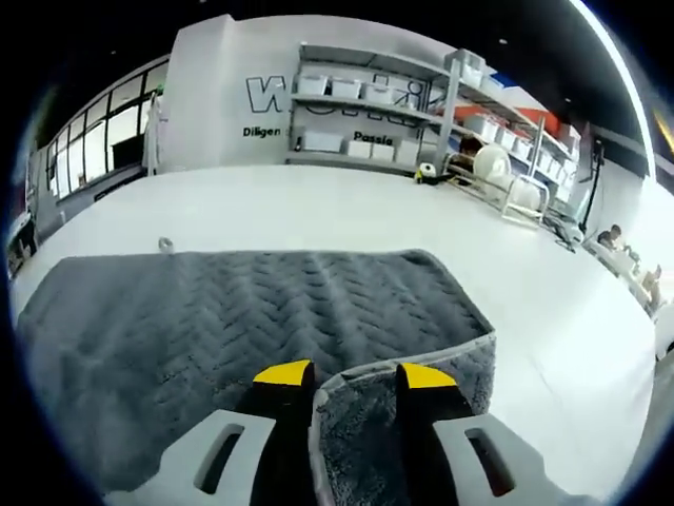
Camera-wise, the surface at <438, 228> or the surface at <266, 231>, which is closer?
The surface at <266, 231>.
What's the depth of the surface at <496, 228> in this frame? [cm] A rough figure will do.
52 cm.
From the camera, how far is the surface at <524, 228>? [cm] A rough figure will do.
61 cm.
